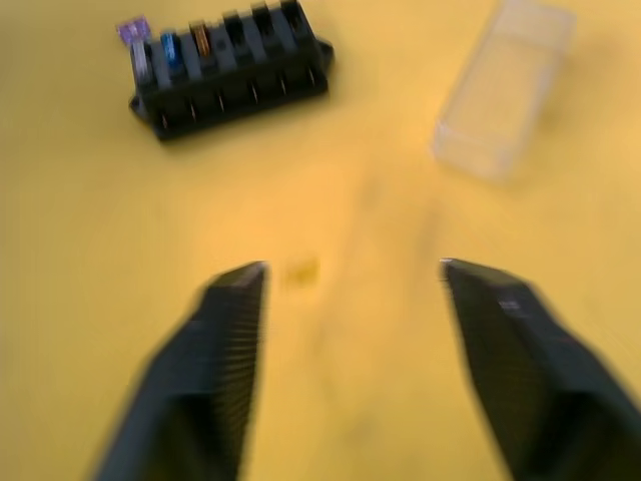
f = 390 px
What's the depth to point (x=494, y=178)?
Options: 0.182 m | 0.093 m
0.182 m
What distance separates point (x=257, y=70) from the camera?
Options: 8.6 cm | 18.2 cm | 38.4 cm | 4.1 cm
18.2 cm
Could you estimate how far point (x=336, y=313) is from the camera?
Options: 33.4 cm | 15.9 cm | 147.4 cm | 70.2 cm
15.9 cm
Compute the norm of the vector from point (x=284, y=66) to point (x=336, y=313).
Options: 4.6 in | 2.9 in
4.6 in
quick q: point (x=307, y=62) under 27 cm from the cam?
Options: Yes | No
Yes
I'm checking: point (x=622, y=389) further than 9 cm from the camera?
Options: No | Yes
No
